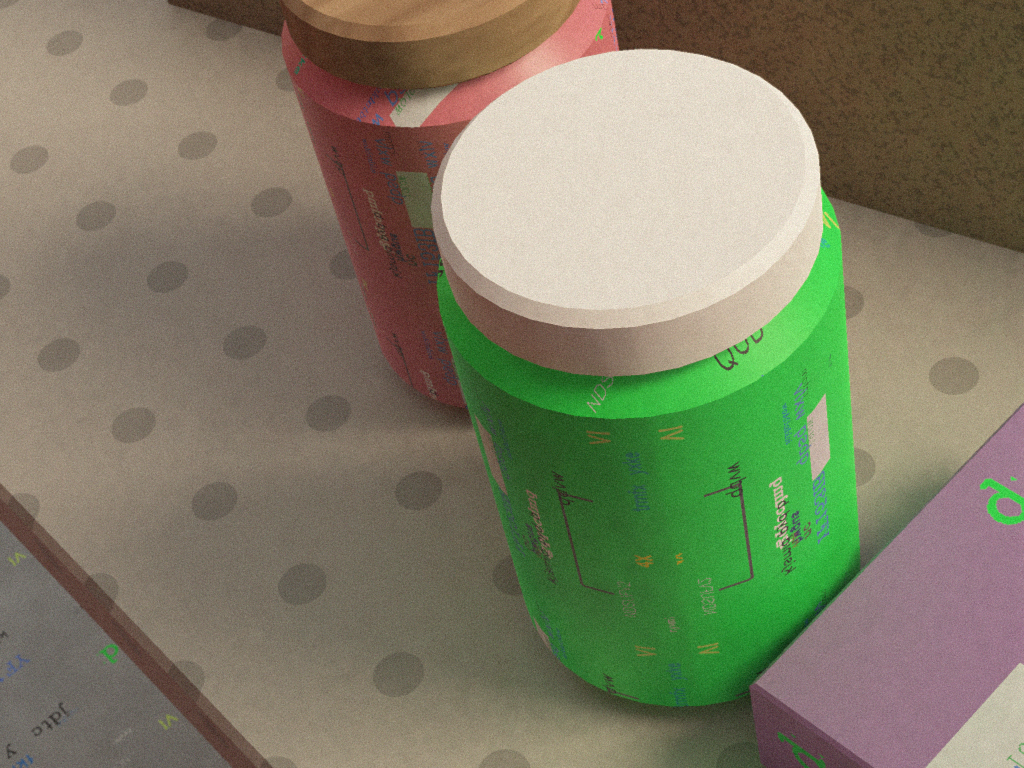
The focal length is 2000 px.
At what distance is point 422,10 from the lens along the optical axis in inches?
13.82

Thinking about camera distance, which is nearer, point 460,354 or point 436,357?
point 460,354

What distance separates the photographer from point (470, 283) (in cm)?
30.4

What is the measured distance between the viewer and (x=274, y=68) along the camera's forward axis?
0.519m

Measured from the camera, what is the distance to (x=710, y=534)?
0.330 m

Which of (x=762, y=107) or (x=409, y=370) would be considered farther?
(x=409, y=370)

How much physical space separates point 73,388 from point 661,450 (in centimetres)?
19.2

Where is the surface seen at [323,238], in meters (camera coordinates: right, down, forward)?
(-0.045, -0.035, 0.475)

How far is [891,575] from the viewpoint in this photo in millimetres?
355

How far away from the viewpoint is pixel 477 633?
1.300 ft

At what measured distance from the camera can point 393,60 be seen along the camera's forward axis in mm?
353

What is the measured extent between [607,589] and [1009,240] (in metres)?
0.144

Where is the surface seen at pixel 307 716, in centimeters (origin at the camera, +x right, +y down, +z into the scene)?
(-4.0, 6.5, 39.1)

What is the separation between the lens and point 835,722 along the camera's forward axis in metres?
0.338

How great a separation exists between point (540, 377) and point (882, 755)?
0.088 m

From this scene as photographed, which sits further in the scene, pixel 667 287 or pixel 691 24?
pixel 691 24

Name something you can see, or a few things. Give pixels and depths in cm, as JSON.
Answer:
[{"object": "jar", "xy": [654, 365], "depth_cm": 30.0}]

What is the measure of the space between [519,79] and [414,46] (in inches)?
0.87
